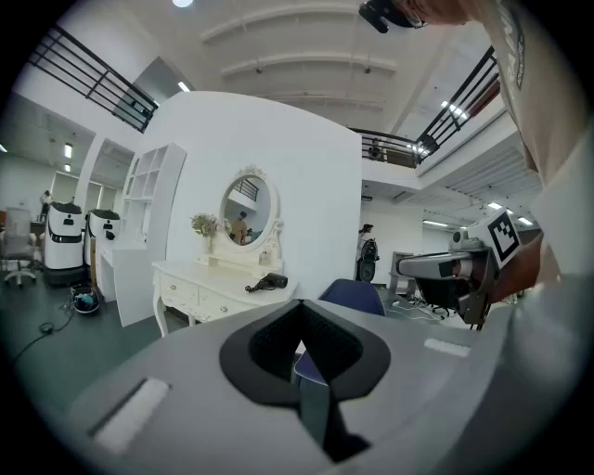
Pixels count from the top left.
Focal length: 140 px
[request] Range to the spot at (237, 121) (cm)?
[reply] Roughly 117 cm.
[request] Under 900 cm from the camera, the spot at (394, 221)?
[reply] Yes.
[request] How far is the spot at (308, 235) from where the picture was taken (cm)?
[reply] Roughly 102 cm.
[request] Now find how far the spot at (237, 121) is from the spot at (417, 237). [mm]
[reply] Roughly 4944 mm.
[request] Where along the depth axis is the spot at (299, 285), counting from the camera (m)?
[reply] Roughly 1.01 m.
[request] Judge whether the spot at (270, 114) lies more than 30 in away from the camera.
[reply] Yes.
